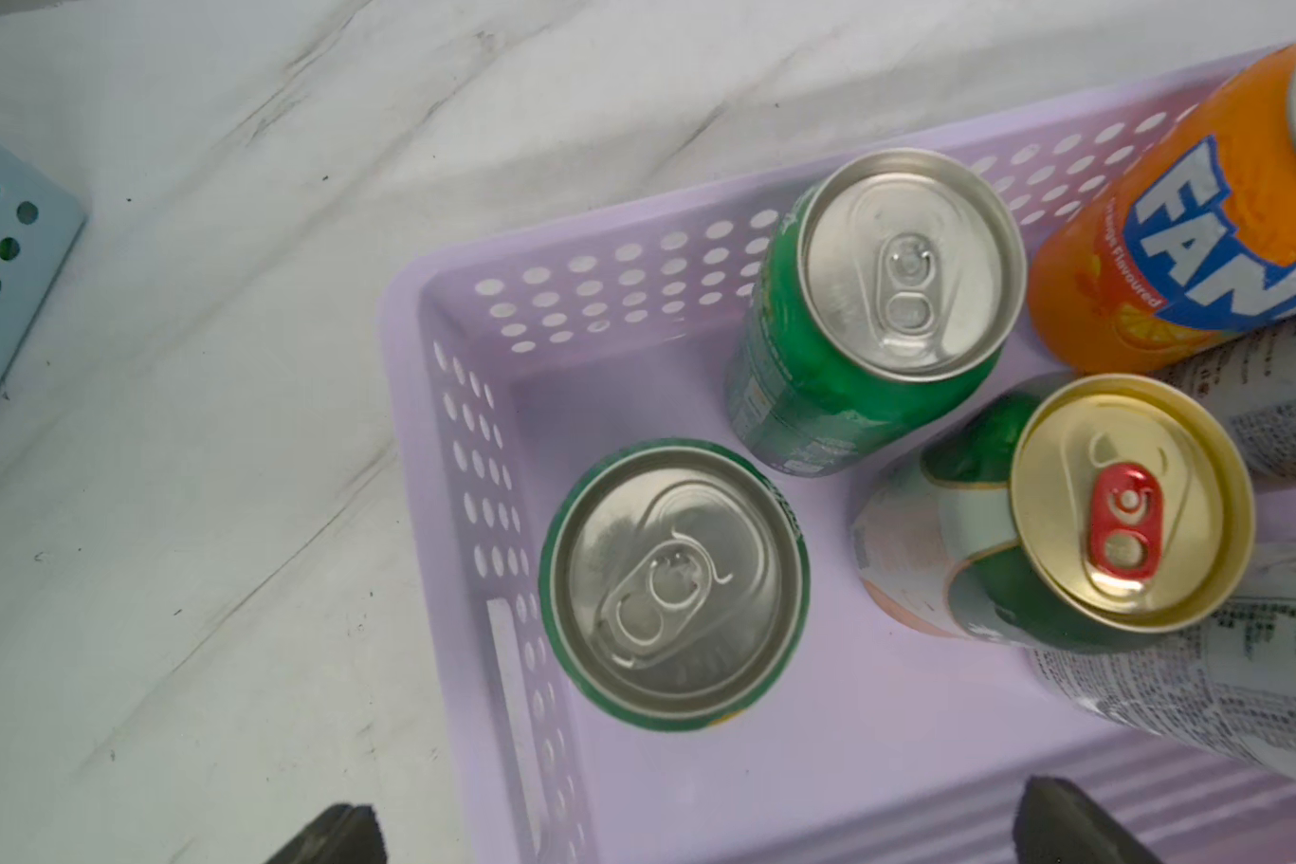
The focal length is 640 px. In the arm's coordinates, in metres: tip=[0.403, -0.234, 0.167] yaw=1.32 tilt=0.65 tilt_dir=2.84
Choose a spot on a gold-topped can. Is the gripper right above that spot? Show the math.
Gold-topped can: at (1063, 529)
Going straight down, the gripper lands at: (646, 681)
Offset right in the image: about 0.089 m
Offset up in the image: about 0.044 m
Image right, in the arm's axes = (cos(yaw), sin(yaw)) = (cos(1.32), sin(1.32)) = (0.248, 0.969)
Image up, in the arm's axes = (-sin(yaw), cos(yaw)) = (-0.969, 0.248)
Move = offset right * image right + offset up * image up = 0.089 * (0.248, 0.969) + 0.044 * (-0.969, 0.248) = (-0.021, 0.097) m
Target = tip + move = (0.403, -0.234) + (-0.021, 0.097) = (0.382, -0.137) m
Distance to move = sqrt((-0.021)^2 + 0.097^2) = 0.099 m
Lined up (within 0.02 m)? 0.099 >= 0.02, so no
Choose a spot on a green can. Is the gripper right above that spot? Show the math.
Green can: at (880, 321)
Going straight down, the gripper lands at: (646, 681)
Offset right in the image: about 0.051 m
Offset up in the image: about 0.088 m
Image right, in the arm's axes = (cos(yaw), sin(yaw)) = (cos(1.32), sin(1.32)) = (0.248, 0.969)
Image up, in the arm's axes = (-sin(yaw), cos(yaw)) = (-0.969, 0.248)
Move = offset right * image right + offset up * image up = 0.051 * (0.248, 0.969) + 0.088 * (-0.969, 0.248) = (-0.073, 0.071) m
Target = tip + move = (0.403, -0.234) + (-0.073, 0.071) = (0.330, -0.163) m
Distance to move = sqrt((-0.073)^2 + 0.071^2) = 0.102 m
Lined up (within 0.02 m)? 0.102 >= 0.02, so no
